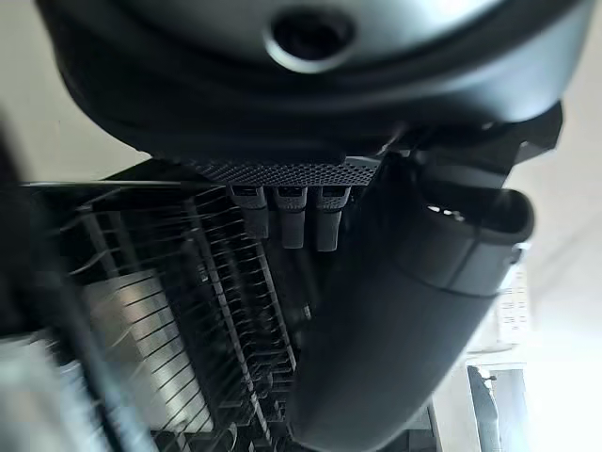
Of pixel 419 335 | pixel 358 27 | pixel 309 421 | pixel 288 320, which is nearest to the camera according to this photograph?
pixel 358 27

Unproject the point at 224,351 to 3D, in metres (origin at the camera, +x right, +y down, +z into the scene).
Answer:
(-0.156, 0.197, 0.495)

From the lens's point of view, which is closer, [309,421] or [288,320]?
[309,421]

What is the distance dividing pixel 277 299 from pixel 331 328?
0.393m

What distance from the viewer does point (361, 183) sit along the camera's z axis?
0.329 feet

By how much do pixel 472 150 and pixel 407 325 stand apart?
0.131 ft

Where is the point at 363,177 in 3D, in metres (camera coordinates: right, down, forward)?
(0.016, -0.020, 0.094)

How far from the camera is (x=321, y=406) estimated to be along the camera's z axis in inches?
3.41

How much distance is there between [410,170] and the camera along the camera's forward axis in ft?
0.189

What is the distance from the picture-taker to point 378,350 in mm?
71

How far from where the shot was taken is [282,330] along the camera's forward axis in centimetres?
46.7

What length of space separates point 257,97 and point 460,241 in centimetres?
4.6

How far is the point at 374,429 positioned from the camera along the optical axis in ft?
0.280

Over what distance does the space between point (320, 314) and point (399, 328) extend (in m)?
0.024

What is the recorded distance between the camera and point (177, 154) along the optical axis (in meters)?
0.062

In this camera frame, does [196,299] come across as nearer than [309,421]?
No

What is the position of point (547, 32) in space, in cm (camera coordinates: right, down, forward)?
(3.4, -2.9, 4.1)

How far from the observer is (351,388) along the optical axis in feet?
0.261

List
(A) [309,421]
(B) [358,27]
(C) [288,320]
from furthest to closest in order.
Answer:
(C) [288,320], (A) [309,421], (B) [358,27]

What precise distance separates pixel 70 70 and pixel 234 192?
7.6 centimetres

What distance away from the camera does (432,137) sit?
5.6 centimetres

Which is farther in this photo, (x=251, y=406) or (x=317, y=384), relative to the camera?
(x=251, y=406)
